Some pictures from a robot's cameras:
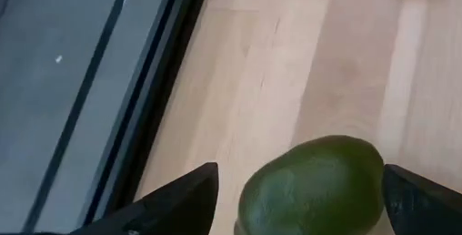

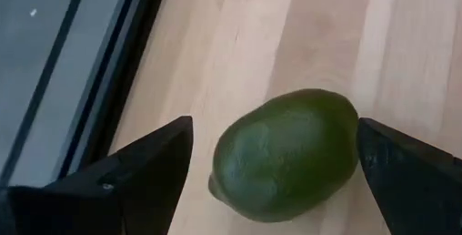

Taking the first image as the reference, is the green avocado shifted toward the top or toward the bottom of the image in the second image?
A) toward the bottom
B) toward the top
B) toward the top
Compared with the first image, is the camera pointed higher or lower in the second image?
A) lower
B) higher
A) lower
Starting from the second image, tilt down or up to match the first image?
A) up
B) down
A) up
